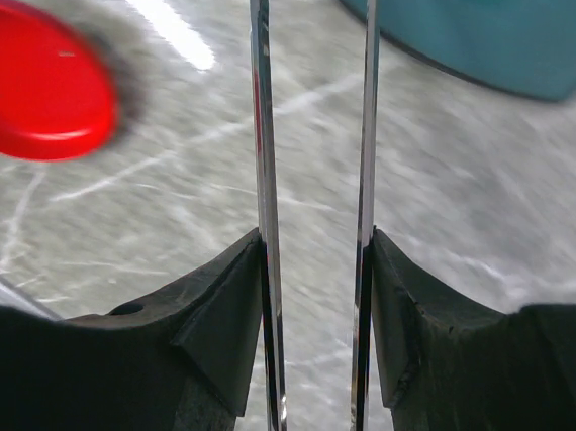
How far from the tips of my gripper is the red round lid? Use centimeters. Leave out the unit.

23.2

